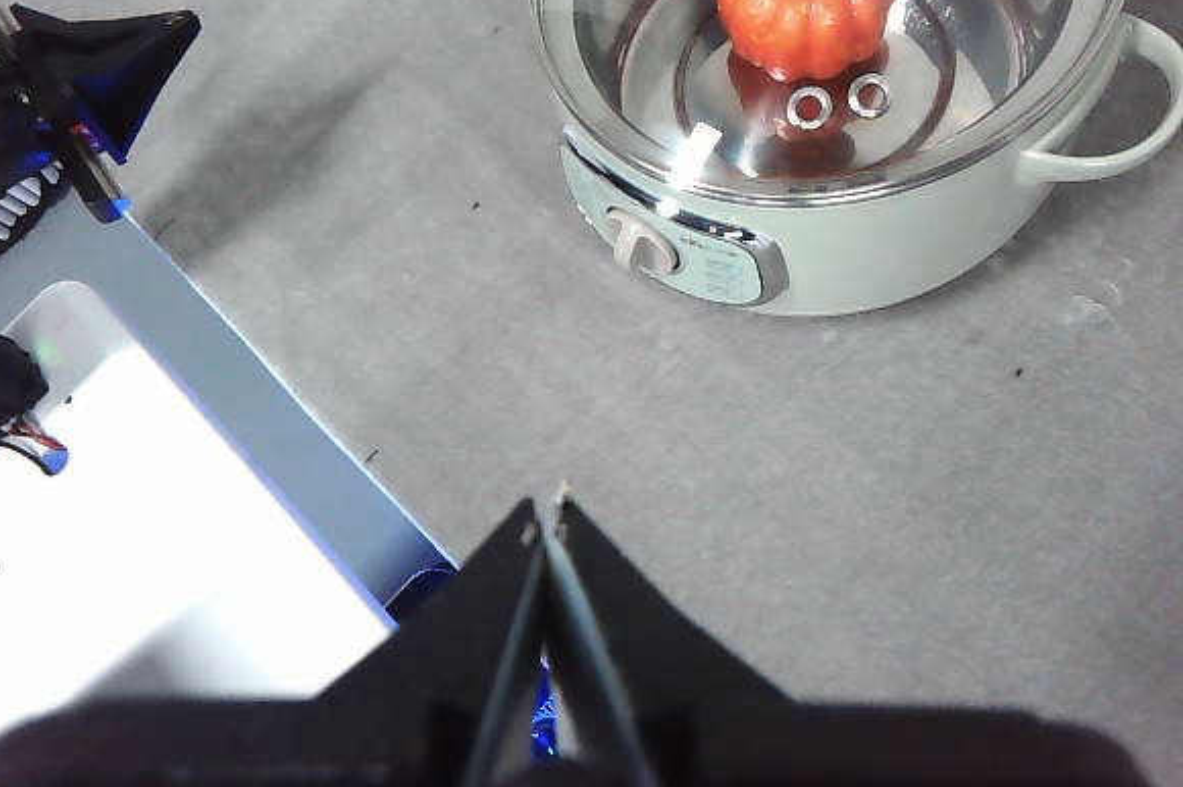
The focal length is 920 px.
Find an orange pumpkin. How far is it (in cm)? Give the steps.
Pixel: (800, 19)
Opposite edges: (723, 19), (892, 2)
Size in pixels = sqrt((892 - 723)**2 + (19 - 2)**2) = 170 px
True size ~ 7.1 cm
Distance = focal length * true size / size in pixels = 920 * 7.1 / 170 = 38.4 cm
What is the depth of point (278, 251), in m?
0.562
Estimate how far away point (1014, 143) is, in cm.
33.9
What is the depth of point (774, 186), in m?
0.354
